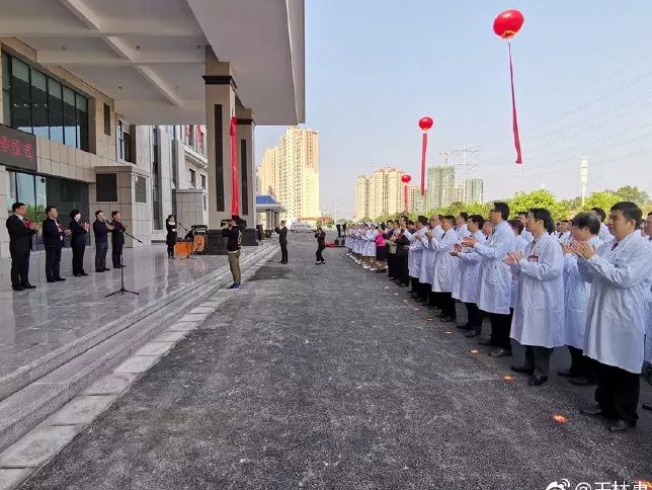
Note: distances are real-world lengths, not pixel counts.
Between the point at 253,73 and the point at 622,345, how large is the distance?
618 inches

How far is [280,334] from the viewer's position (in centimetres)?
571

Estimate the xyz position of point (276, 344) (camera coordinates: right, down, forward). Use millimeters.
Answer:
(-637, 1293, 5228)

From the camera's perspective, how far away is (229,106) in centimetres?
1507

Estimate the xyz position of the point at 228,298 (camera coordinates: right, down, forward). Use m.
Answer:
(-2.08, 1.14, 8.60)

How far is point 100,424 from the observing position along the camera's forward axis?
10.4 feet

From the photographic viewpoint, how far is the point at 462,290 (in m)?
6.35

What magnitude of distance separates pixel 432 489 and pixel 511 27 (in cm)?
855

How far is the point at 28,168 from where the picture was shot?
44.7ft

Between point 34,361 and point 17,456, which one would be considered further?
point 34,361

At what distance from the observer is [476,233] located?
21.9 ft

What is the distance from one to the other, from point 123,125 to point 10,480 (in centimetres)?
2350

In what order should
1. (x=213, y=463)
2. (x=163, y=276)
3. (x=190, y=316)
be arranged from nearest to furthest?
(x=213, y=463) → (x=190, y=316) → (x=163, y=276)

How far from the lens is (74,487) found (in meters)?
2.41

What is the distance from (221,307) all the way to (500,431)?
5.71m

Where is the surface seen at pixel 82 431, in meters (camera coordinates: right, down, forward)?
(-1.84, 1.41, 3.05)

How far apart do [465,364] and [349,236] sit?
17.5m

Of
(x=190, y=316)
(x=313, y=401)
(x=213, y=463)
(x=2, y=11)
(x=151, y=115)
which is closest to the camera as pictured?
(x=213, y=463)

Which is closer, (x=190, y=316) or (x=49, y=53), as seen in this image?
(x=190, y=316)

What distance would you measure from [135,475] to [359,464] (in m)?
1.41

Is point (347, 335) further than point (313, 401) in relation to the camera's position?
Yes

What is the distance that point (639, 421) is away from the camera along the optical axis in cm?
331

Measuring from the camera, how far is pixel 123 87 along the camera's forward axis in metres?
18.7
